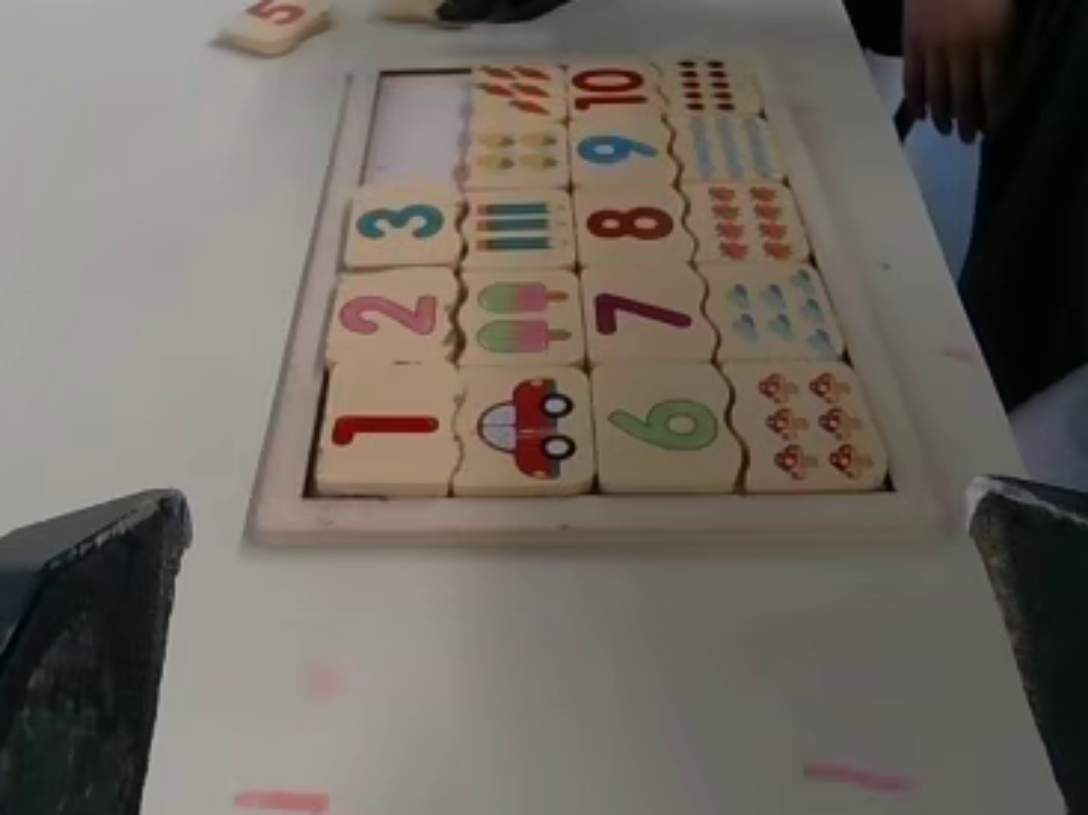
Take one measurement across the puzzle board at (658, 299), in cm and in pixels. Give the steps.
Physical size ≈ 13.6 cm
Edge pixels: (297, 305), (867, 297)
Size in the image = √((867 - 297)² + (305 - 297)²) = 570 px
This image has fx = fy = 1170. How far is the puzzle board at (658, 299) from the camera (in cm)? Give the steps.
Distance = focal length × physical size / size in the image = 1170 × 13.6 / 570 = 27.9 cm
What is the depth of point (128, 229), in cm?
31.4
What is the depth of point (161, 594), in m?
0.10
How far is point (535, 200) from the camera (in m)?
0.31
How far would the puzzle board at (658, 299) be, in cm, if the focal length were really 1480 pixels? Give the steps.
Distance = focal length × physical size / size in the image = 1480 × 13.6 / 570 = 35.3 cm
